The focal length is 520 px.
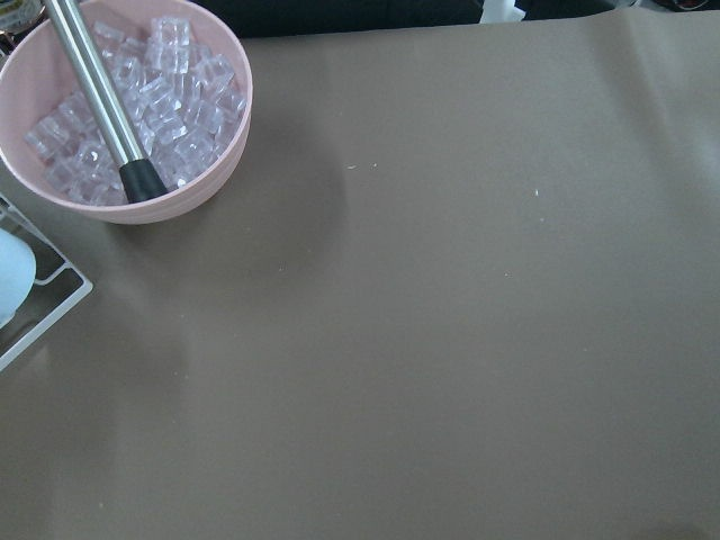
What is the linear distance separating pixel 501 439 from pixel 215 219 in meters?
0.315

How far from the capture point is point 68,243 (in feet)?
1.532

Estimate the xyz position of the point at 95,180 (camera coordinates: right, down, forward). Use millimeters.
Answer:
(-217, -76, 427)

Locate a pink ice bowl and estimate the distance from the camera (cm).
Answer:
[223,160], 39.2 cm

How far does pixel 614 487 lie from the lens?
1.383 feet

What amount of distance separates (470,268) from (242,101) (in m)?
0.246

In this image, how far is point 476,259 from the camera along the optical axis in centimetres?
48.1

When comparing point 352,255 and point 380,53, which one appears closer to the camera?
point 352,255

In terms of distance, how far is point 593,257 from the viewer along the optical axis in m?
0.488

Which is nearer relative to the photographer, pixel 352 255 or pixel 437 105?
pixel 352 255

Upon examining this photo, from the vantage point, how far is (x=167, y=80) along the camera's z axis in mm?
447

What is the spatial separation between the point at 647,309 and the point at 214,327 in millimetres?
386

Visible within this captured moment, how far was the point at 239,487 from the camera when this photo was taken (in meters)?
0.408

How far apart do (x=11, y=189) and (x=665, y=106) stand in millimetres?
655

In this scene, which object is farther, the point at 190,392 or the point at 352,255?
the point at 352,255

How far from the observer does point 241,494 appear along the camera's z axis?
40.6 centimetres

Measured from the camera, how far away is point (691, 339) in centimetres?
46.6

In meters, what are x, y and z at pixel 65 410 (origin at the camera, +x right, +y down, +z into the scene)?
(-0.237, 0.110, 0.420)
